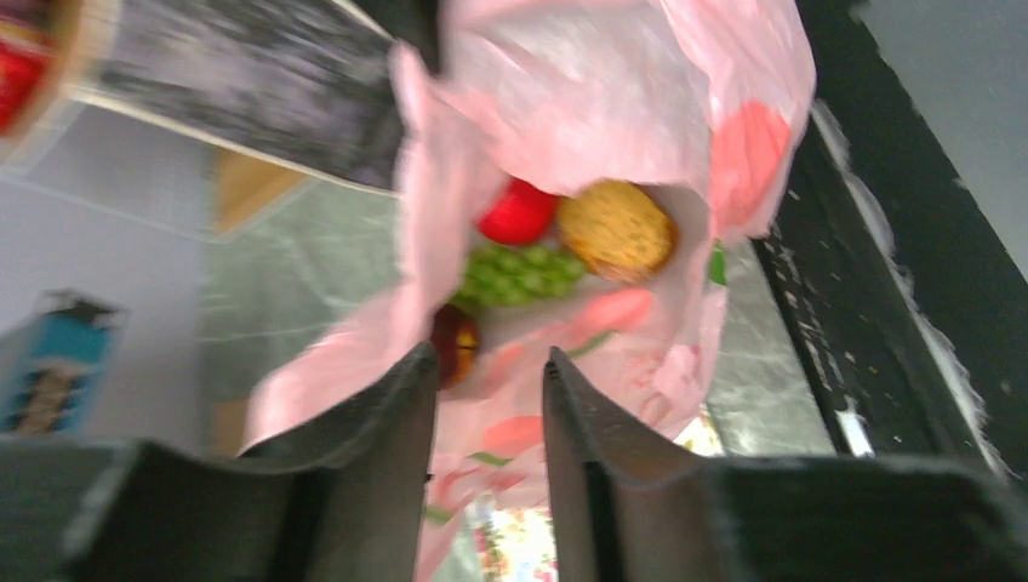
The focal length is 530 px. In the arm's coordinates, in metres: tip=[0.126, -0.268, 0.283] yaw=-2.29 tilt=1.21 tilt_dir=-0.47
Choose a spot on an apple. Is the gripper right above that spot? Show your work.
Apple: at (518, 212)
Spot straight below the gripper: (707, 400)
Gap right in the image: about -0.126 m
Gap up in the image: about 0.150 m
Image right, in the arm's axes = (cos(yaw), sin(yaw)) = (cos(-2.29), sin(-2.29)) = (-0.659, -0.752)
Image up, in the arm's axes = (-sin(yaw), cos(yaw)) = (0.752, -0.659)
Move = gap right * image right + gap up * image up = -0.126 * (-0.659, -0.752) + 0.150 * (0.752, -0.659) = (0.196, -0.004) m
Target = tip + move = (0.126, -0.268) + (0.196, -0.004) = (0.322, -0.272) m
Length of the move = sqrt(0.196^2 + (-0.004)^2) = 0.196 m
Lined up (within 0.02 m)? 0.196 >= 0.02, so no
